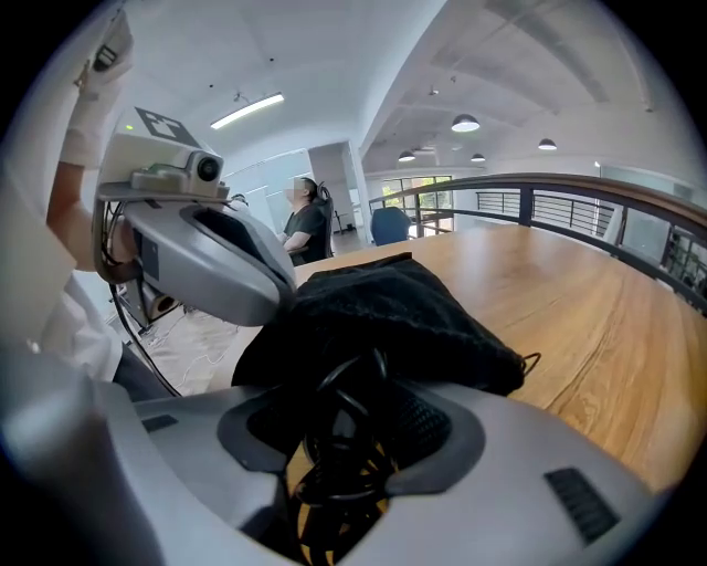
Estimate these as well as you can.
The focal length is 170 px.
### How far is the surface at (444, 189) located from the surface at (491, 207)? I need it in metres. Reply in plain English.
It's about 6.07 meters.

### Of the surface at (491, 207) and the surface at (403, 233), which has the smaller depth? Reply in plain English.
That would be the surface at (403, 233).

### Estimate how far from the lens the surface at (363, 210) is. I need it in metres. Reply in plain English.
The surface at (363, 210) sits about 3.39 meters away.

